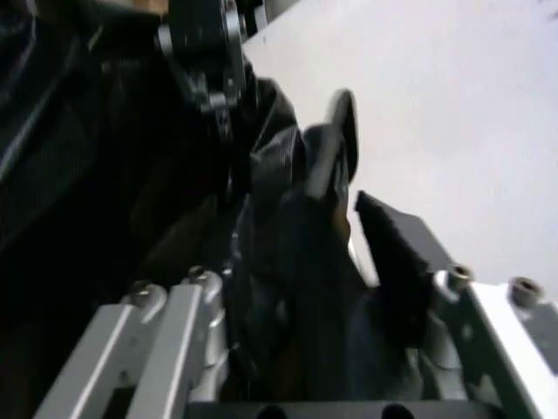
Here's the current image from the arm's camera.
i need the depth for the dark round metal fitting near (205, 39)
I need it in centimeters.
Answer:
I'd say 13.2 centimeters.
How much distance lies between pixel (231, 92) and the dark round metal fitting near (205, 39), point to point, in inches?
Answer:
Approximately 1.3 inches.
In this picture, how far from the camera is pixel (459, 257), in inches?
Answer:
Approximately 17.1 inches.
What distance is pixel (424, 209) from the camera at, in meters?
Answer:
0.481 meters, roughly.
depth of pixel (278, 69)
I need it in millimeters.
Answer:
Pixel (278, 69) sits about 771 millimeters away.
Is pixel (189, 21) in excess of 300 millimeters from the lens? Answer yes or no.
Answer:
no
